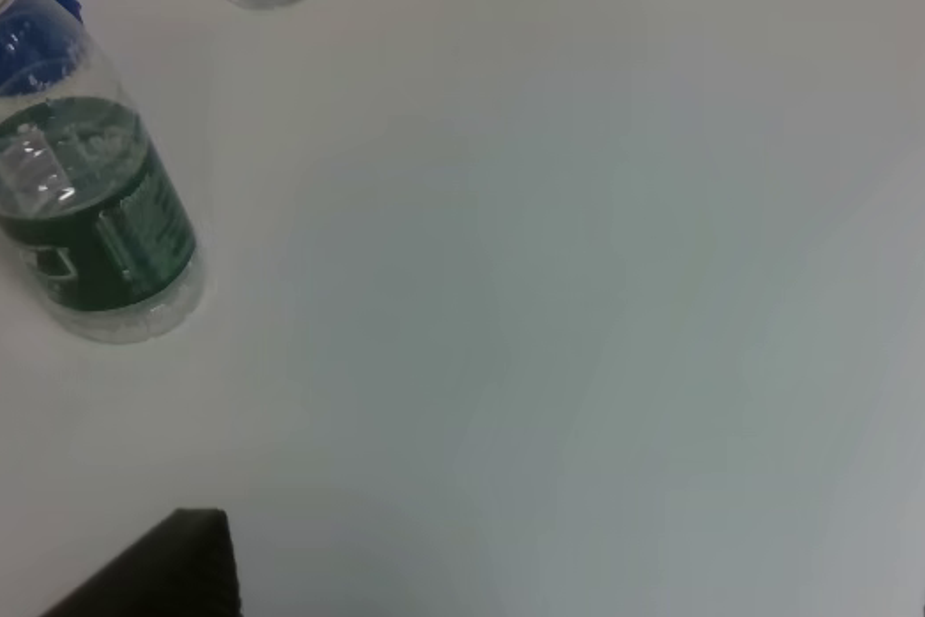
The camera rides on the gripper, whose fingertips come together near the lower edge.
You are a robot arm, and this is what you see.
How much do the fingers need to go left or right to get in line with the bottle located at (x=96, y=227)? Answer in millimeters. Left 154 mm.
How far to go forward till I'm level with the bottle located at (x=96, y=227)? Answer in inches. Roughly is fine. 10 in.
